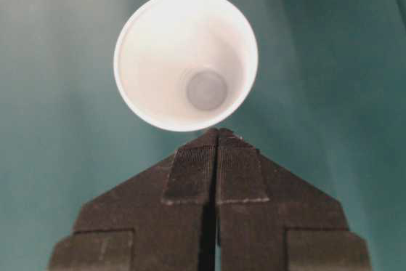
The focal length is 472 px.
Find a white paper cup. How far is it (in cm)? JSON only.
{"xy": [186, 60], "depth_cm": 31.5}
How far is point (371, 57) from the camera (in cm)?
32.0
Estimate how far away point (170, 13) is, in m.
0.274
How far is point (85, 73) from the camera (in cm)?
34.1
